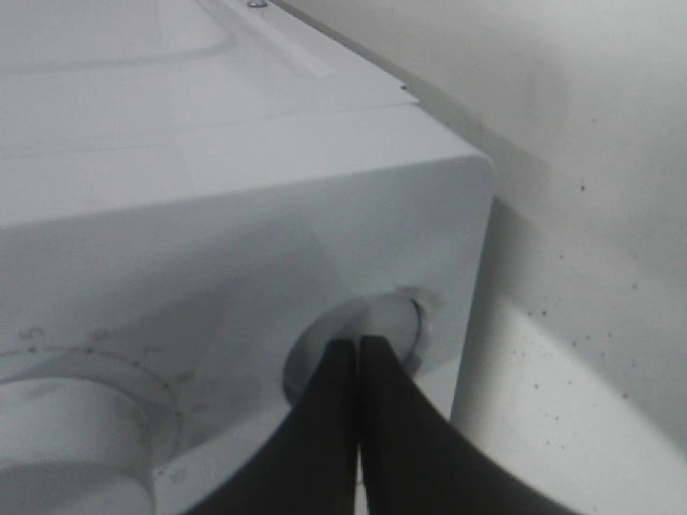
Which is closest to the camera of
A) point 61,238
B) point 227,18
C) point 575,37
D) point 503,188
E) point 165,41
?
point 61,238

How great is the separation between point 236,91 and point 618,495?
0.391ft

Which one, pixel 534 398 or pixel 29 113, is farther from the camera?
pixel 534 398

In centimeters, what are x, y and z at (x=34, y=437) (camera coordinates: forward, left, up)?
(8.0, 4.5, -2.9)

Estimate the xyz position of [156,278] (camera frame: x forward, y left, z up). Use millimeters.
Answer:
(87, 30, -6)

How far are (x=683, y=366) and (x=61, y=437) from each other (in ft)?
0.334

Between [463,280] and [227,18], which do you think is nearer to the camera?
[463,280]

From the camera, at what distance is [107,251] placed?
0.081 m

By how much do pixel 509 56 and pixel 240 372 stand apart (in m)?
0.089

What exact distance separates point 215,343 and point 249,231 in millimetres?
23

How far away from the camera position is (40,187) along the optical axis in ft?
0.272

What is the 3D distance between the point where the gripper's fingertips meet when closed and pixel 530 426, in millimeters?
52

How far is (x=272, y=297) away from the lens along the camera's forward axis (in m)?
0.098

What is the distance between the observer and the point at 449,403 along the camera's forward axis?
137mm

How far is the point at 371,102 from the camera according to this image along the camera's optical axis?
0.121 metres

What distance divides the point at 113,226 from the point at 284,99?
0.178 feet

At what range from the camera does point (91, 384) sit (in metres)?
0.091

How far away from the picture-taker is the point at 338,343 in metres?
0.112

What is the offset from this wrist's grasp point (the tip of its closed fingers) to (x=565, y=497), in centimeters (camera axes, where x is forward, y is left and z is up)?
(0.8, -5.2, -3.0)

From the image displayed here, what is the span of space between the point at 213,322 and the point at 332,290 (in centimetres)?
2.3

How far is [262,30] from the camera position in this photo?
0.568 ft

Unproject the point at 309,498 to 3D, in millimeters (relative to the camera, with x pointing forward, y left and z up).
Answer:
(63, 4, -30)

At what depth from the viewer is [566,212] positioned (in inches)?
4.44

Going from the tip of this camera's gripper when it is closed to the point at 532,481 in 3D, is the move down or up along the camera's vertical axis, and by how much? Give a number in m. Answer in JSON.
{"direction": "down", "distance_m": 0.031}

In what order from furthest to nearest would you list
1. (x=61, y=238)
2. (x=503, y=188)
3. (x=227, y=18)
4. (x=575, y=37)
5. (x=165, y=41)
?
1. (x=227, y=18)
2. (x=165, y=41)
3. (x=503, y=188)
4. (x=575, y=37)
5. (x=61, y=238)

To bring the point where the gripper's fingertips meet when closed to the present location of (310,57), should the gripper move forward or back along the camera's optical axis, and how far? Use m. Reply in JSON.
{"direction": "forward", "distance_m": 0.030}

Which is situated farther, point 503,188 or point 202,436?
point 503,188
